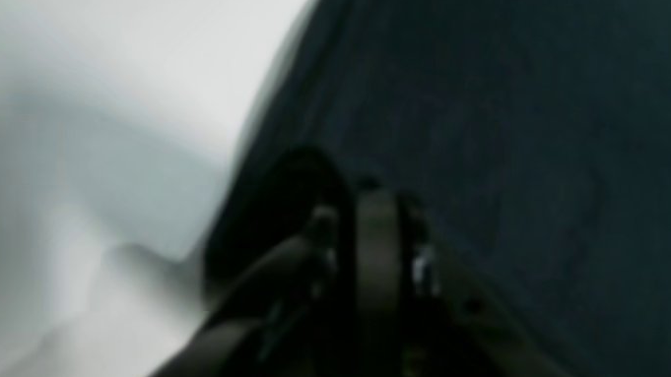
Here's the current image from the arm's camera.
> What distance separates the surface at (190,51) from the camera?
21 cm
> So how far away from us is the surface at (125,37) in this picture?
20 cm
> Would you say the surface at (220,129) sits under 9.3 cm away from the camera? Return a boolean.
false
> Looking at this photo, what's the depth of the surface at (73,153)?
18 cm
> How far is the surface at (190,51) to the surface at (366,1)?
9 cm
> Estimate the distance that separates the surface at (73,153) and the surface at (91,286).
5 cm
